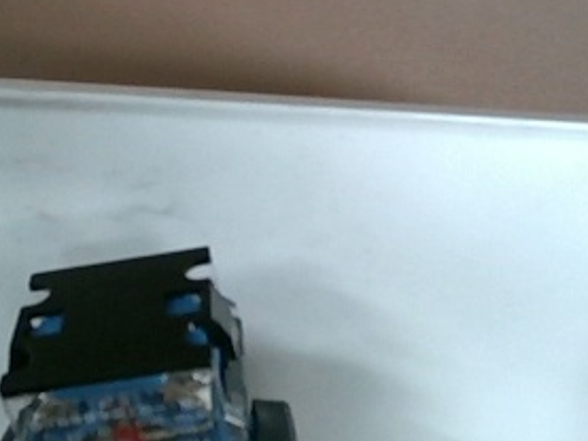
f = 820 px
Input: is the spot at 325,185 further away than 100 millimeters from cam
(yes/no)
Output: Yes.
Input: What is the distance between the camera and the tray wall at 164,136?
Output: Approximately 20.2 centimeters.
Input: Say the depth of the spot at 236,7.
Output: I'd estimate 29.5 centimeters.
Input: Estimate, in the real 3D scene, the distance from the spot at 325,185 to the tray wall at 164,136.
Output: Close to 4.2 centimeters.
